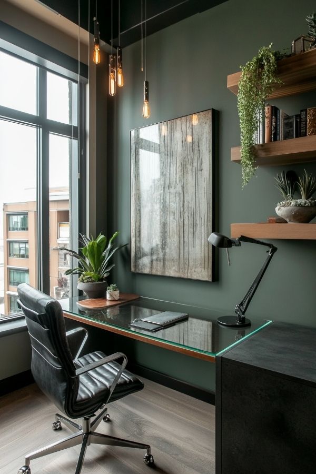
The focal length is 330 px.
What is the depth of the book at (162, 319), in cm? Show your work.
Endpoints: (141, 320), (188, 315)
Physical size ≈ 30.0 cm
Apparent size = √((188 - 141)² + (320 - 315)²) = 47 px
Distance from the camera = focal length × physical size / apparent size = 330 × 30.0 / 47 = 210.6 cm
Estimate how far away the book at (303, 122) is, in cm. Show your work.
Endpoints: (303, 109), (303, 136)
Physical size ≈ 15.2 cm
Apparent size = 136 - 109 = 27 px
Distance from the camera = focal length × physical size / apparent size = 330 × 15.2 / 27 = 185.8 cm
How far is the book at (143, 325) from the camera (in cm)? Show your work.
Endpoints: (131, 322), (161, 329)
Physical size ≈ 18.4 cm
Apparent size = √((161 - 131)² + (329 - 322)²) = 31 px
Distance from the camera = focal length × physical size / apparent size = 330 × 18.4 / 31 = 195.9 cm
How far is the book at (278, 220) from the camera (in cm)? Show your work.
Endpoints: (267, 221), (286, 221)
Physical size ≈ 11.4 cm
Apparent size = 286 - 267 = 19 px
Distance from the camera = focal length × physical size / apparent size = 330 × 11.4 / 19 = 198.0 cm
